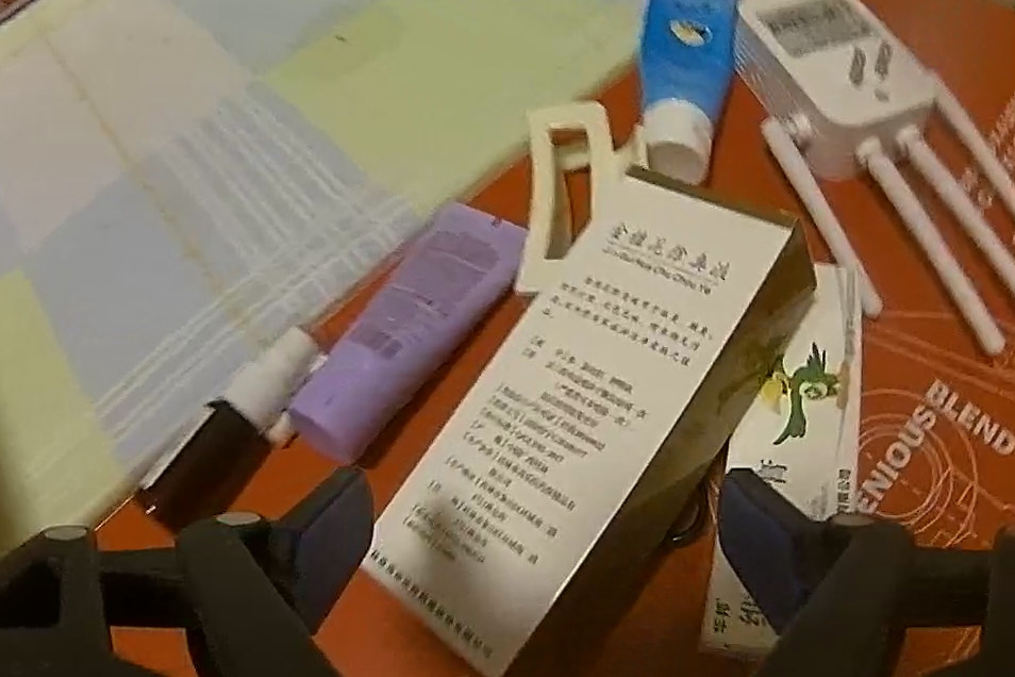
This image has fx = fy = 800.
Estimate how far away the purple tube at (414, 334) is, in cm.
26.9
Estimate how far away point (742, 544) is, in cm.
12.4
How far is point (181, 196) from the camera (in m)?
0.325
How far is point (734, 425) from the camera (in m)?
0.221
